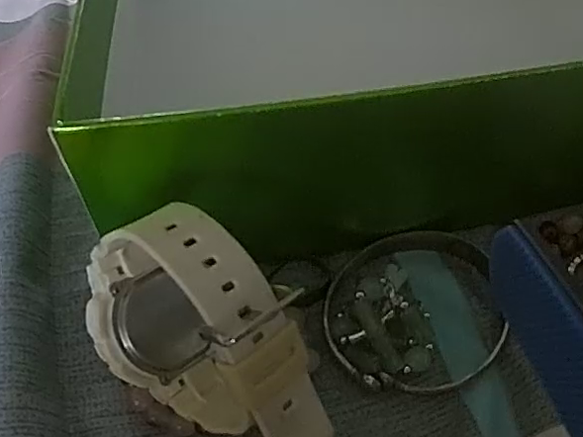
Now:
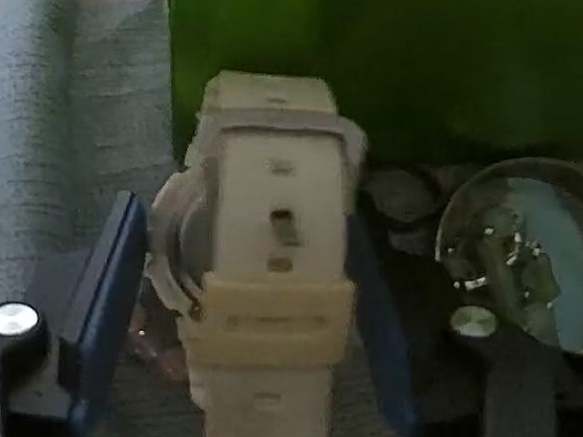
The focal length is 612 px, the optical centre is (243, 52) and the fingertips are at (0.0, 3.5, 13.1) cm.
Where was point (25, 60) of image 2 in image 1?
[10, 215]
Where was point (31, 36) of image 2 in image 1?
[14, 197]
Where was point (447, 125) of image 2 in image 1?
[338, 220]
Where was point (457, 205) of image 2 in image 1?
[344, 282]
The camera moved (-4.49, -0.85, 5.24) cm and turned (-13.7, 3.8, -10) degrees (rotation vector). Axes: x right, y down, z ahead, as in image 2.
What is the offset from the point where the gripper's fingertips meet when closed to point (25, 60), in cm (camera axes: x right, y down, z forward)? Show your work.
In image 1: (10, 215)
Lens distortion: too large to triangulate
Depth: about 15.0 cm
Right of the camera: about -5.6 cm
Down from the camera: about 0.2 cm
From the fingertips = (right, down, depth) - fingertips = (-5.6, 0.2, 15.0) - (0.0, 3.5, 13.1) = (-5.6, -3.3, 1.9) cm
Between the fingers? no
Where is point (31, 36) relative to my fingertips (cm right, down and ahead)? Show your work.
In image 1: (14, 197)
Lens distortion: too large to triangulate
Depth: about 15.6 cm
Right of the camera: about -5.6 cm
Down from the camera: about -0.4 cm
From the fingertips = (right, down, depth) - fingertips = (-5.6, -0.4, 15.6) - (0.0, 3.5, 13.1) = (-5.6, -3.9, 2.5) cm
Between the fingers? no
